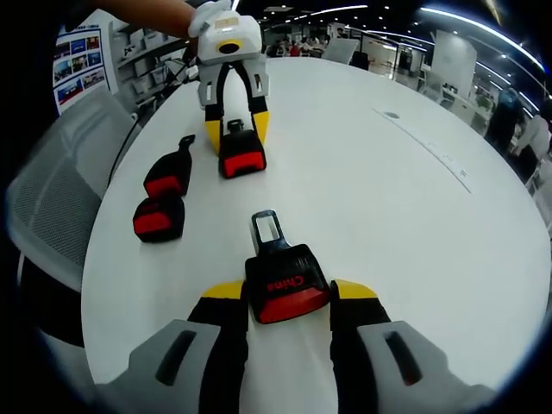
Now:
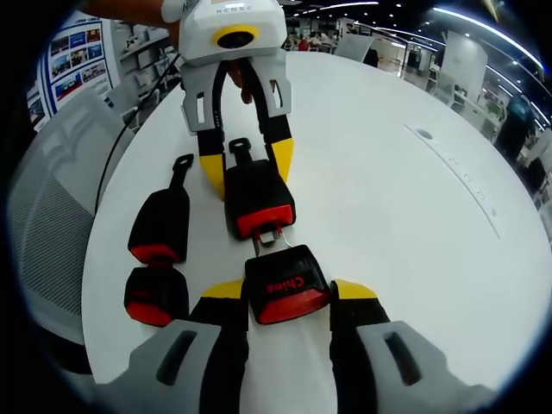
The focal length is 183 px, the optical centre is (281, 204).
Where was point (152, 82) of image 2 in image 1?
[149, 90]
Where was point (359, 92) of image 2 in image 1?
[337, 88]
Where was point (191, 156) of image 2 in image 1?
[193, 136]
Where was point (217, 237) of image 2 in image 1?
[212, 179]
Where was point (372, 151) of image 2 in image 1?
[337, 125]
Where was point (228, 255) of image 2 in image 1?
[218, 189]
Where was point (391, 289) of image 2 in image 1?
[348, 209]
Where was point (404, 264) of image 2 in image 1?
[360, 193]
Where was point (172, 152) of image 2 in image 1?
[177, 136]
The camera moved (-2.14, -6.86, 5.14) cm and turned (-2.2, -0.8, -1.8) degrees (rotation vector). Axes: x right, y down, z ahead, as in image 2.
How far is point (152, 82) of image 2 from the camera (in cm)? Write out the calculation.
Same point in image 1: (149, 90)
Lens distortion: too large to triangulate
Estimated depth ≈ 159.7 cm
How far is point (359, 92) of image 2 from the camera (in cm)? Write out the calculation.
Same point in image 1: (337, 88)
Lens distortion: too large to triangulate
Estimated depth ≈ 40.9 cm
